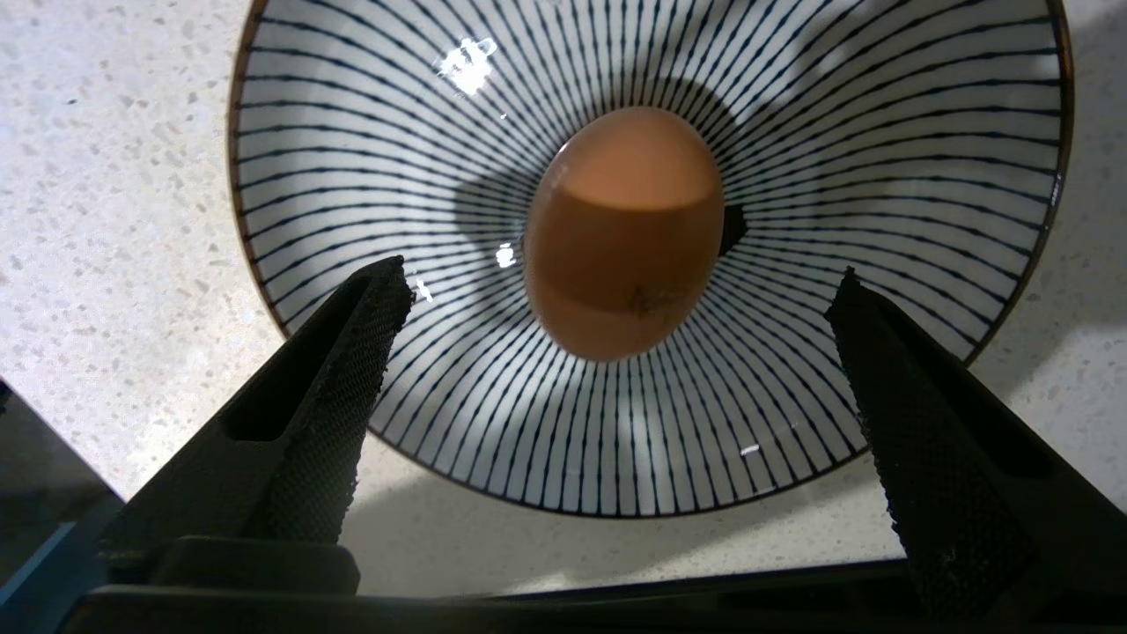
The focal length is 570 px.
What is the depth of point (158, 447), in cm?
22.4
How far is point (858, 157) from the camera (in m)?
0.14
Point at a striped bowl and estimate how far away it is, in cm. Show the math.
Location: (351, 114)
Opposite edges: (249, 259), (1034, 259)
Span in pixels = 1034 - 249 = 785 px
True span ≈ 18.5 cm
Depth = focal length * true span / span in pixels = 570 * 18.5 / 785 = 13.4 cm
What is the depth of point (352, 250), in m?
0.16
